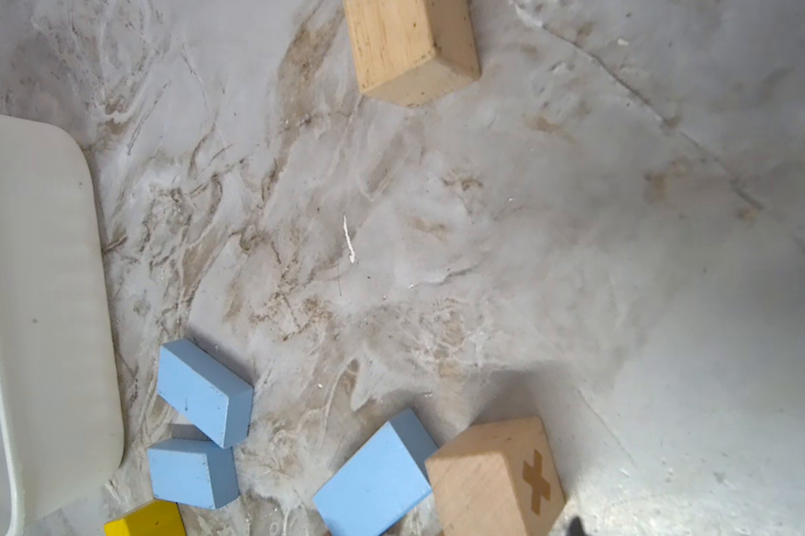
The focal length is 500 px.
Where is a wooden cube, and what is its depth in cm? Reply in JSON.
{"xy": [409, 19], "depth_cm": 14.7}
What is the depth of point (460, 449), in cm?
15.8
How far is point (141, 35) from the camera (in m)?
0.27
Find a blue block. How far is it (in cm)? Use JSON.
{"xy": [379, 482], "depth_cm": 19.3}
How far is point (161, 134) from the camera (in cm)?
27.3
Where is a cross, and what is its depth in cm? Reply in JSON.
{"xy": [533, 477], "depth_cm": 15.4}
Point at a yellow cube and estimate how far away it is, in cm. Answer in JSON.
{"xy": [147, 535], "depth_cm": 28.9}
